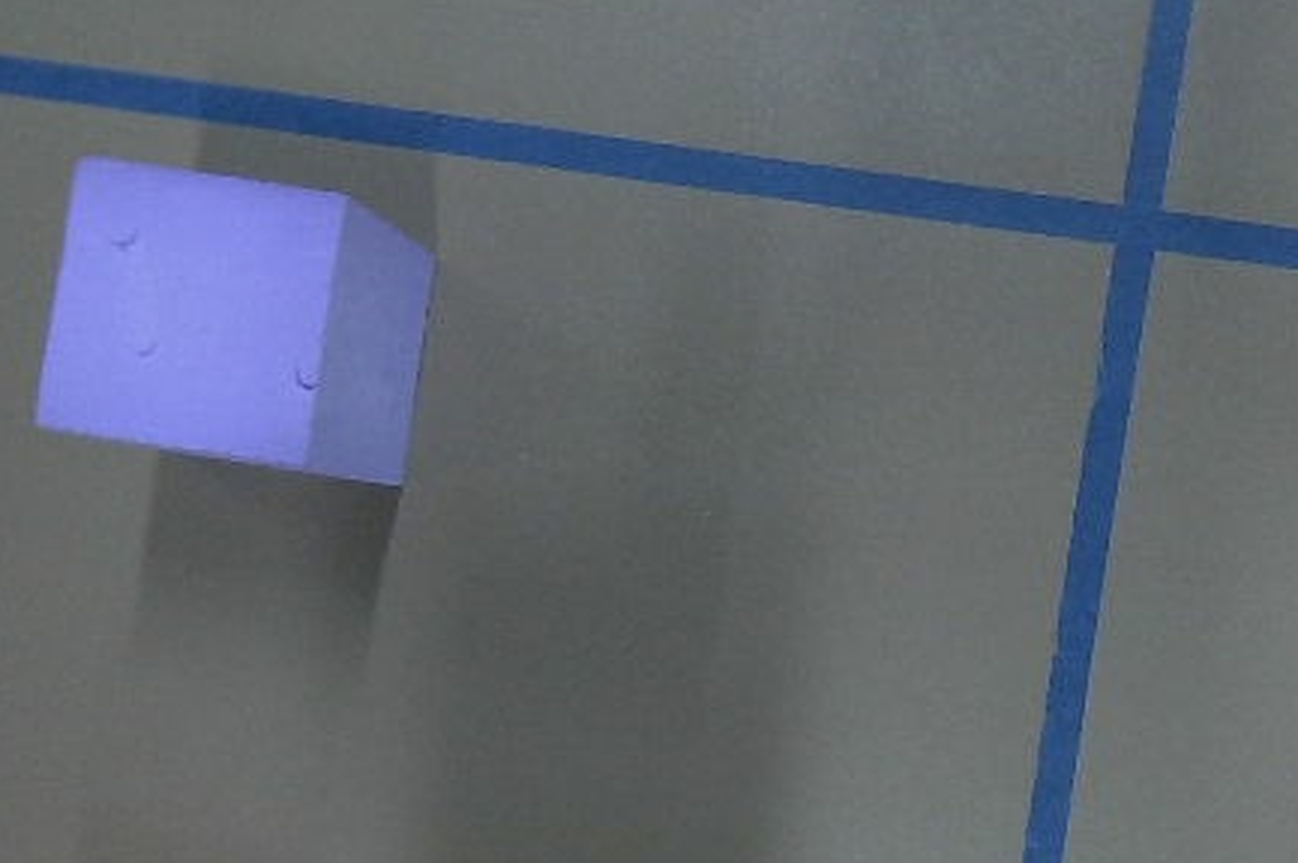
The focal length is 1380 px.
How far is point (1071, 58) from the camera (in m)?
0.355
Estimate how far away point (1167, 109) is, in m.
0.354
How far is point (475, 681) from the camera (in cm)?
35.8
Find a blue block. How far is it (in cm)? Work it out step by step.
Position in the image: (235, 316)
Edge pixels: (58, 291), (419, 348)
Size in the image = sqrt((419 - 58)**2 + (348 - 291)**2) = 365 px
Actual size ~ 8.1 cm
Distance = focal length * actual size / size in the image = 1380 * 8.1 / 365 = 30.6 cm
